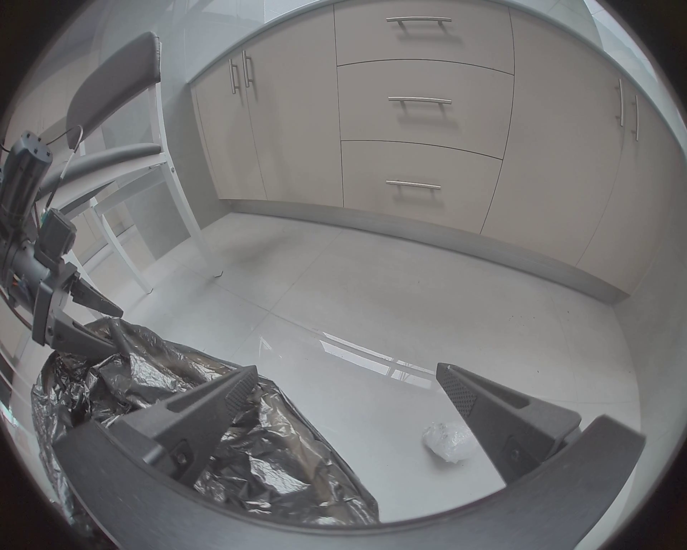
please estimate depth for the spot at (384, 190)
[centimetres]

52.8 centimetres

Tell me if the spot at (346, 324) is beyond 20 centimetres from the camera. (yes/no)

yes

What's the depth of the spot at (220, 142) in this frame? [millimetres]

641 millimetres

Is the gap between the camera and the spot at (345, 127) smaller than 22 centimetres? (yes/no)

no

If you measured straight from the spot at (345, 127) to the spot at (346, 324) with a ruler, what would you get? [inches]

21.2 inches

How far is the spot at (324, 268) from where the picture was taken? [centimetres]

56.7 centimetres

